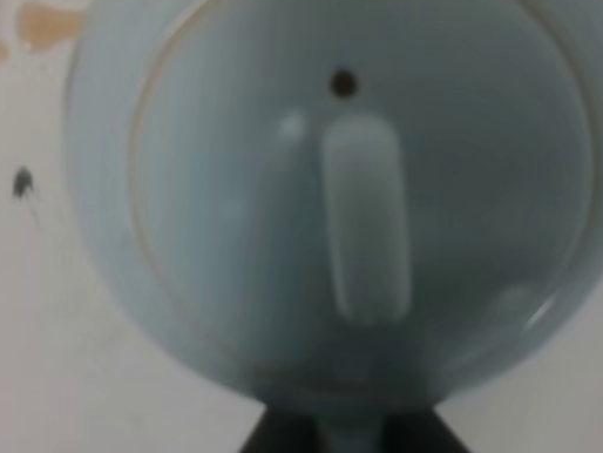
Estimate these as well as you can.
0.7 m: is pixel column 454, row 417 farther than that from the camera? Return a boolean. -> false
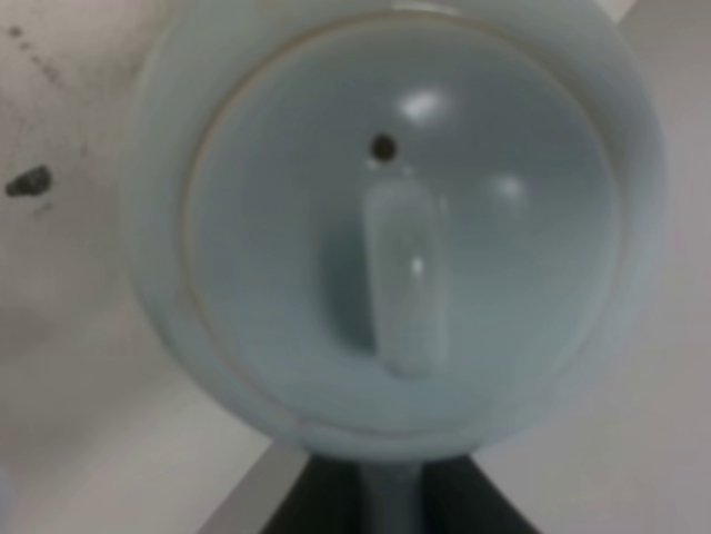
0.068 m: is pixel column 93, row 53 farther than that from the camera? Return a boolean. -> true
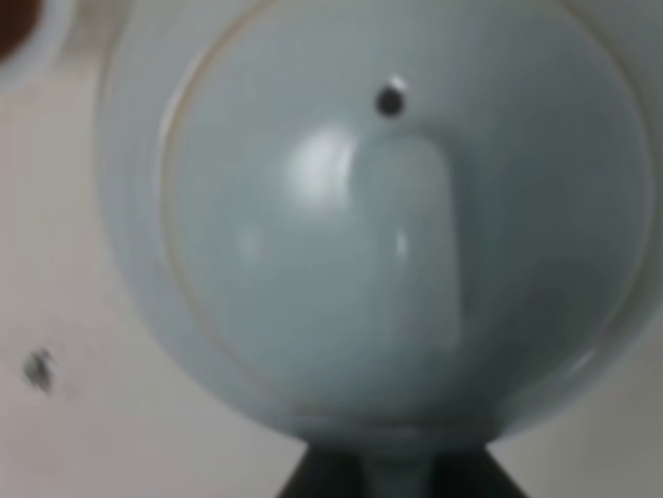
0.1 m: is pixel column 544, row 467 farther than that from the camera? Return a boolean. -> true
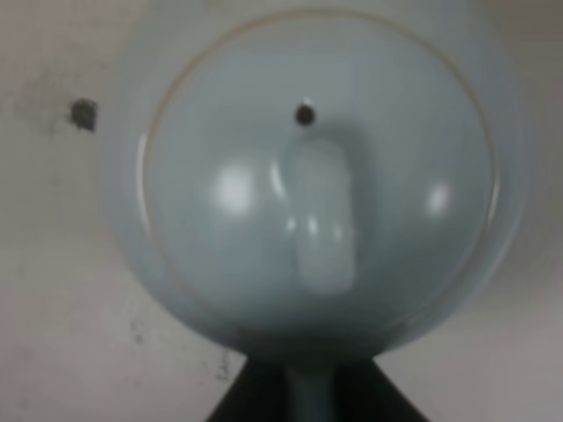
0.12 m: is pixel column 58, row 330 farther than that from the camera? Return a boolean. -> true
